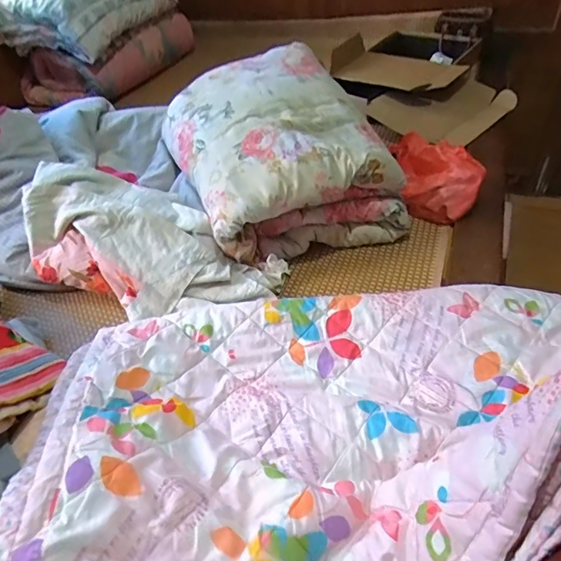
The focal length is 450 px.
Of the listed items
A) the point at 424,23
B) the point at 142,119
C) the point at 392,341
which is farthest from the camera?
the point at 424,23

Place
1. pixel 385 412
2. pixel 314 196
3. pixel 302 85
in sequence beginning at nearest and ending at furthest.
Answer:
pixel 385 412 → pixel 314 196 → pixel 302 85

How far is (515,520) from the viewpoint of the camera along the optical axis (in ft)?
1.322

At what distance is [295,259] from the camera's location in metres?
0.995

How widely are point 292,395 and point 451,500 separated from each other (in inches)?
11.52

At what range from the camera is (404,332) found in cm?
78.8

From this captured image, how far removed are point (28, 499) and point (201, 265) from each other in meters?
0.518

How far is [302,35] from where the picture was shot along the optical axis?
1.925 meters

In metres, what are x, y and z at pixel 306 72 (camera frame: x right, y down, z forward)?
(0.063, -0.507, 1.087)

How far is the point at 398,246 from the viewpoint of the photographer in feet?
3.324

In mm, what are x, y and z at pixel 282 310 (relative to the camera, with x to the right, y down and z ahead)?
(4, 57, 828)

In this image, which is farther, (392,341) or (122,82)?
(122,82)

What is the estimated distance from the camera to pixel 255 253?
0.989 m

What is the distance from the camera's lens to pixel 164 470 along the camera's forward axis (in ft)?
1.843

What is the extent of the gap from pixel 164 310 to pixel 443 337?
0.542 m

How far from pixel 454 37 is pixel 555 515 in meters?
1.695

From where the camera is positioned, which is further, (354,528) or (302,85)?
(302,85)

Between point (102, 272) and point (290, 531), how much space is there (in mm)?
635

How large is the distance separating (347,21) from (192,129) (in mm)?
1138

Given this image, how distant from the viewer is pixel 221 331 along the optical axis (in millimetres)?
821

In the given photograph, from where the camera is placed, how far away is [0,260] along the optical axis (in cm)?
96.4

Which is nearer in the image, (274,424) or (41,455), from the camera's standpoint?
(41,455)

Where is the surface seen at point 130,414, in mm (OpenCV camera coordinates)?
(-216, 194, 641)
